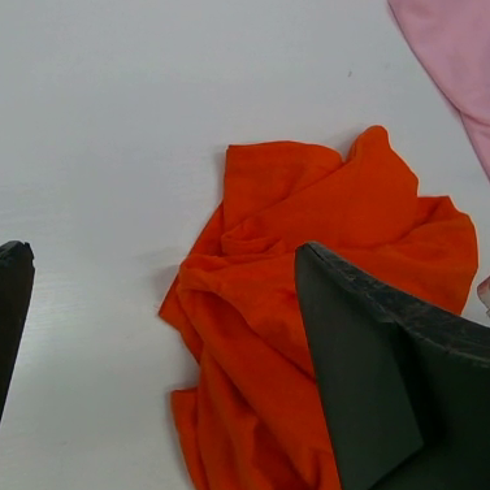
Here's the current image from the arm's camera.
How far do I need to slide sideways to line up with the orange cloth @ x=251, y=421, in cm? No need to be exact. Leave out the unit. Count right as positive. 5
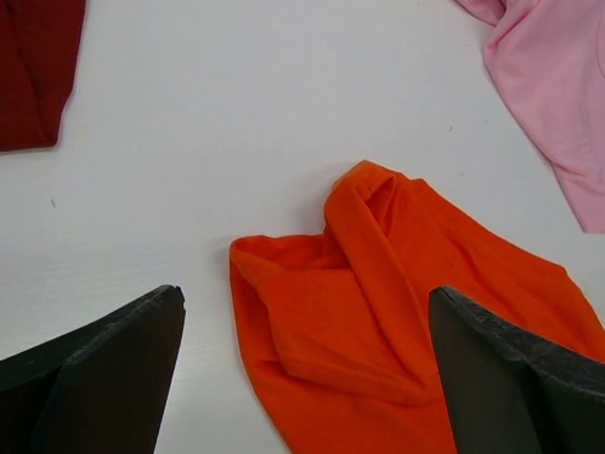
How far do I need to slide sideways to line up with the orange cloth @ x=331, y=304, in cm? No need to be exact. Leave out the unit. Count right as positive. 1
